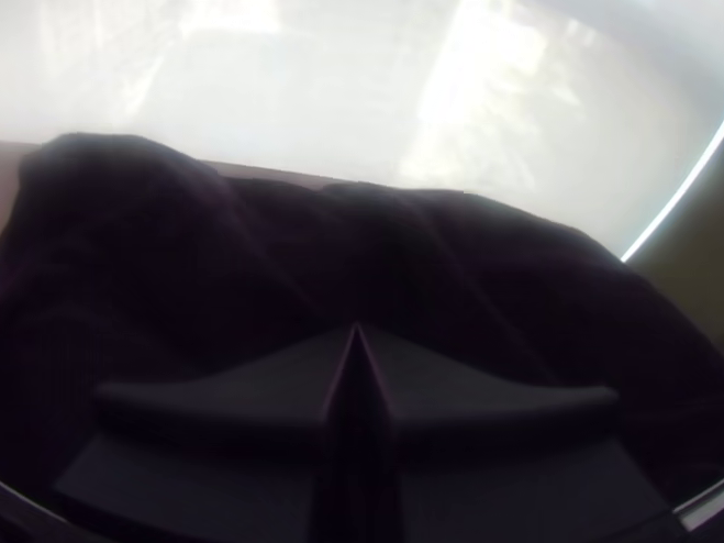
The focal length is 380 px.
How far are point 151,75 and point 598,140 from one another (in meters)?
0.45

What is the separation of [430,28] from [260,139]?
0.607 feet

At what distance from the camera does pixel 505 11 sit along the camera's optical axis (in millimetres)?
231

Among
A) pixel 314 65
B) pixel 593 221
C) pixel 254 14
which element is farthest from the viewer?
pixel 593 221

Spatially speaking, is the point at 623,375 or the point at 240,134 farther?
the point at 240,134

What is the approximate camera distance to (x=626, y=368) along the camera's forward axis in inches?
4.68

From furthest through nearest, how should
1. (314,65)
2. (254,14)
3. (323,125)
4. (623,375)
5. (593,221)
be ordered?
(593,221), (323,125), (314,65), (254,14), (623,375)

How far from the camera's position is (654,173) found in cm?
35.1

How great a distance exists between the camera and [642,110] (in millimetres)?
286

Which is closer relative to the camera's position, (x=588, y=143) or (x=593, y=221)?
(x=588, y=143)

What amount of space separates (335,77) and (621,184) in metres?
0.35

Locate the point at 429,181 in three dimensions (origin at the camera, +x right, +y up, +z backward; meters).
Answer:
(0.069, 0.091, -0.376)

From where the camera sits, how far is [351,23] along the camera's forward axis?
0.813ft

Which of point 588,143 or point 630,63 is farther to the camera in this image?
point 588,143

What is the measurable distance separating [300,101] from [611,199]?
382 mm

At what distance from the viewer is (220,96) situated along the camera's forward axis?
0.29 m

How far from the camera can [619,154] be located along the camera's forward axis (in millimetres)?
335

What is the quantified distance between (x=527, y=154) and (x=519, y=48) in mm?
117

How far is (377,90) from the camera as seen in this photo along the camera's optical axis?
0.30 metres

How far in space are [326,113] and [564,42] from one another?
225 millimetres

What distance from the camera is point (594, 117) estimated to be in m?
0.30

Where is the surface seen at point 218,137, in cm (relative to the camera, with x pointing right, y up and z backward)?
(-14.0, 12.7, -33.0)

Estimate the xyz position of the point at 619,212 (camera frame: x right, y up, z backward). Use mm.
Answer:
(336, 68, -406)
